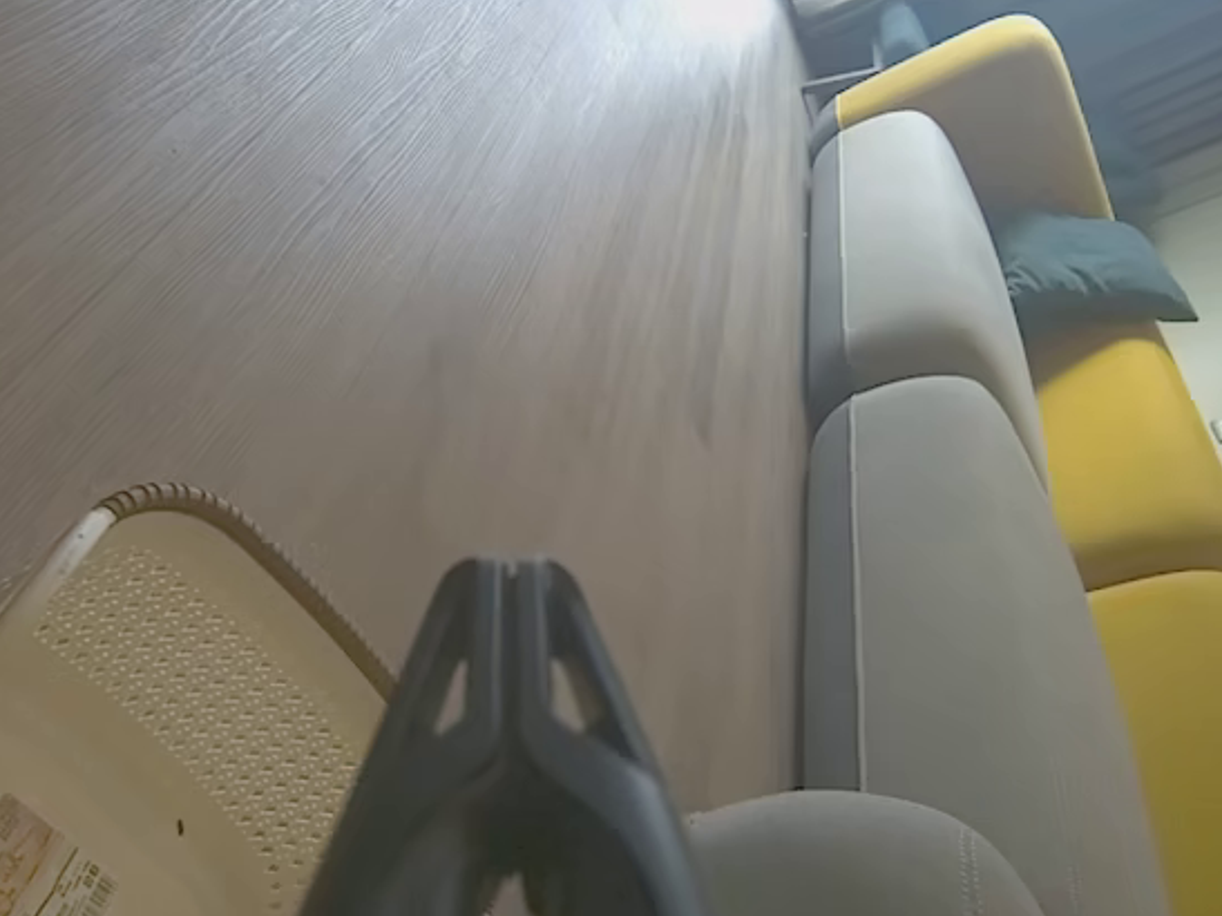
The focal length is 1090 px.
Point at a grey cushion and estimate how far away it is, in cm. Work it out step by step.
Location: (910, 318)
Endpoints: (809, 294), (1004, 294)
Apparent size = 1004 − 809 = 195 px
Actual size ≈ 37.4 cm
Depth = focal length × actual size / apparent size = 1090 × 37.4 / 195 = 209.1 cm
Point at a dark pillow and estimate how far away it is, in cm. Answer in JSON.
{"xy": [1089, 273], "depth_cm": 257.6}
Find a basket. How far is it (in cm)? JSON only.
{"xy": [45, 838], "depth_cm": 53.1}
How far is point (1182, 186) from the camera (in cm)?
341.4
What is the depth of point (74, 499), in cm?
62.0
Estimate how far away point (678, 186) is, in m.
1.83
